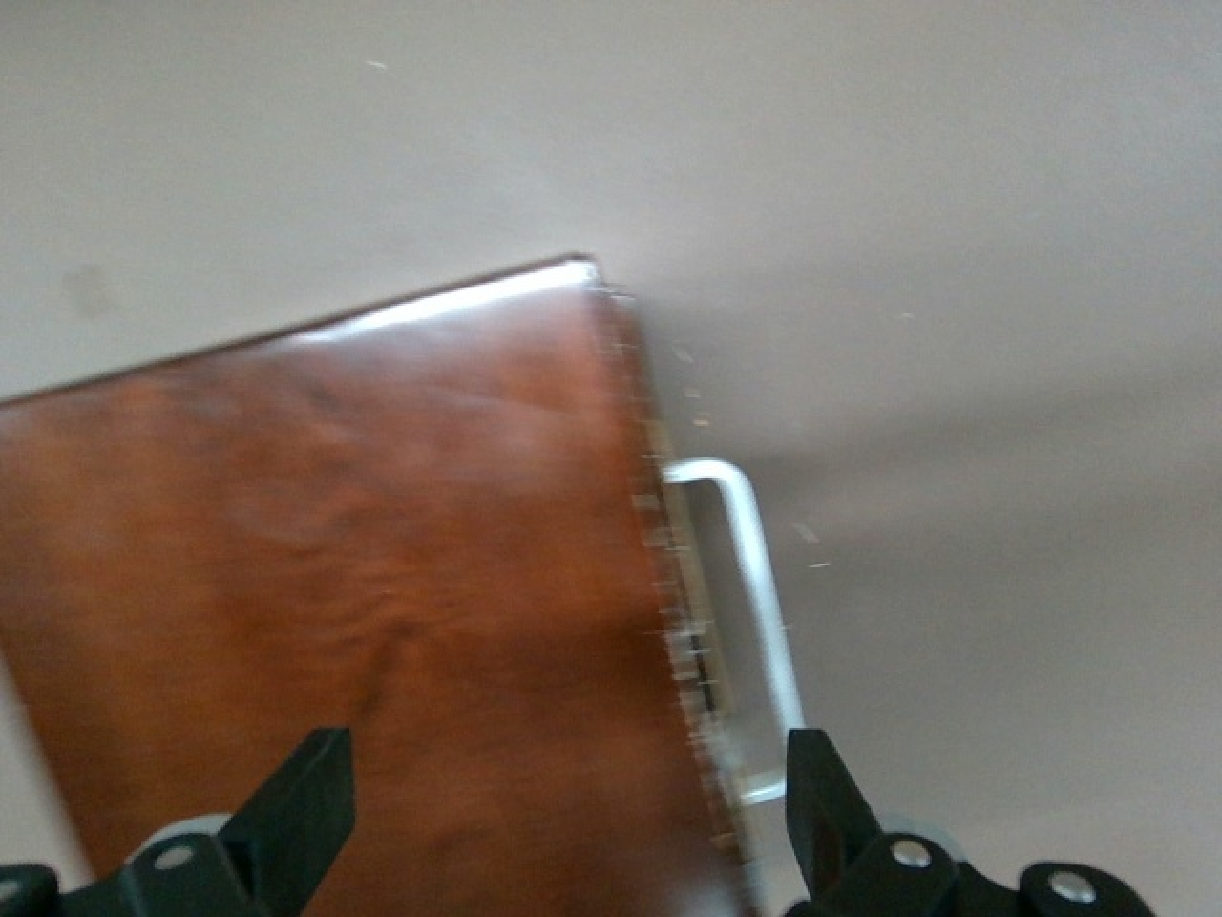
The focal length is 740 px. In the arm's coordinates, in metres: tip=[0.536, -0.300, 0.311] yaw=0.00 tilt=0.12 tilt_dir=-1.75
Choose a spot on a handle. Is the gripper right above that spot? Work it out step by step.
Handle: pixel (747, 574)
Spot straight below the gripper: (595, 573)
Offset right in the image ≈ 0.089 m
Offset up in the image ≈ -0.075 m
Image right, in the arm's axes = (cos(yaw), sin(yaw)) = (cos(0.00), sin(0.00)) = (1.000, 0.000)
Image up, in the arm's axes = (-sin(yaw), cos(yaw)) = (0.000, 1.000)
Move = offset right · image right + offset up · image up = 0.089 · (1.000, 0.000) + (-0.075) · (0.000, 1.000) = (0.089, -0.075) m
Target = tip + move = (0.536, -0.300) + (0.089, -0.075) = (0.625, -0.375) m
Length of the move = √(0.089² + (-0.075)²) = 0.116 m
Lined up (within 0.02 m)? 0.116 ≥ 0.02, so no
